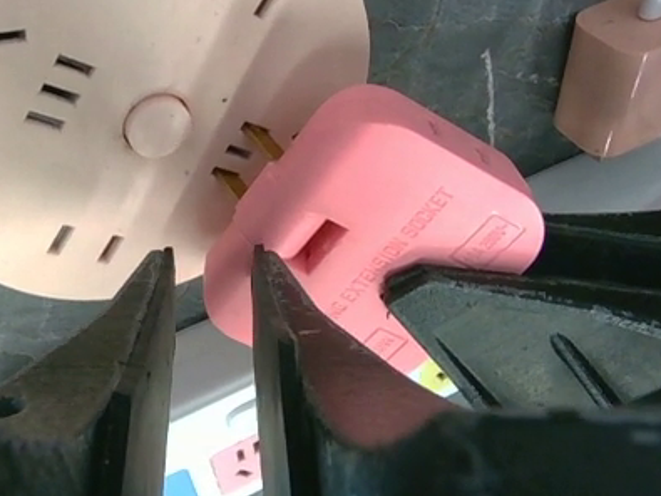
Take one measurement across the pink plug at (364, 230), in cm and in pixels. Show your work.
Actual size ≈ 5.6 cm
Edge pixels: (243, 193), (498, 271)
Size in pixels = √((498 - 243)² + (271 - 193)²) = 267 px
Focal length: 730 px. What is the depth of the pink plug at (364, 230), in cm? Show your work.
Distance from the camera = focal length × actual size / size in pixels = 730 × 5.6 / 267 = 15.3 cm
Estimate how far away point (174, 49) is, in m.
0.140
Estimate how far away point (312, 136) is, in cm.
14.6
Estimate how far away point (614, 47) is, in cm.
21.2
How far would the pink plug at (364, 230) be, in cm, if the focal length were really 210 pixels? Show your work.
Distance from the camera = focal length × actual size / size in pixels = 210 × 5.6 / 267 = 4.4 cm
